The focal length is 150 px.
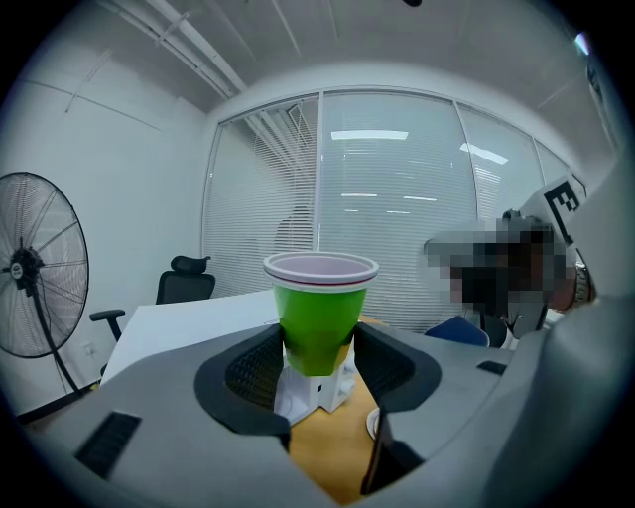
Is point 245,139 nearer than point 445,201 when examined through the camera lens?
No

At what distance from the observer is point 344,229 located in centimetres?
94.8

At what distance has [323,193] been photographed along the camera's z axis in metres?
0.966

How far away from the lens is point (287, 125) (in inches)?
39.89

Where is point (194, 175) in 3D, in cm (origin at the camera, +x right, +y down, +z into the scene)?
(-128.0, -80.6, 120.3)

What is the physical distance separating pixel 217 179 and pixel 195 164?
15.65 inches

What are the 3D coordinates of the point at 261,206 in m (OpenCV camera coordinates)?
(-0.432, -0.350, 1.089)

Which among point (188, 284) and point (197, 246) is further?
point (197, 246)

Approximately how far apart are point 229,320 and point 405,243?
95.8 centimetres

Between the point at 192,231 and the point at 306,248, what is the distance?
3.904 feet

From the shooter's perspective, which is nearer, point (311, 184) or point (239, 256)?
point (311, 184)

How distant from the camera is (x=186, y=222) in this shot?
118.4cm

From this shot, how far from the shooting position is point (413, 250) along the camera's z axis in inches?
33.31

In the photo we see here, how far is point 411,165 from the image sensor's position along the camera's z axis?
815 millimetres

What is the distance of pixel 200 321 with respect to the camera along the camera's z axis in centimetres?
24.4

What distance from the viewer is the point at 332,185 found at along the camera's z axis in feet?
3.114

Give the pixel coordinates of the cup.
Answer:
[317, 317]

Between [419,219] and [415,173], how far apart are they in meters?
0.315
